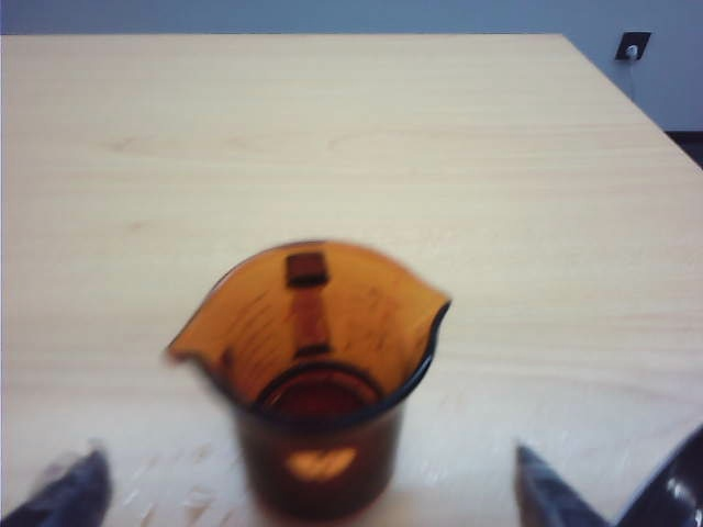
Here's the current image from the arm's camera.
Q1. Camera distance of the small amber-brown translucent cup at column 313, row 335? Use inches. Return JSON.
A1. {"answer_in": 6.4}

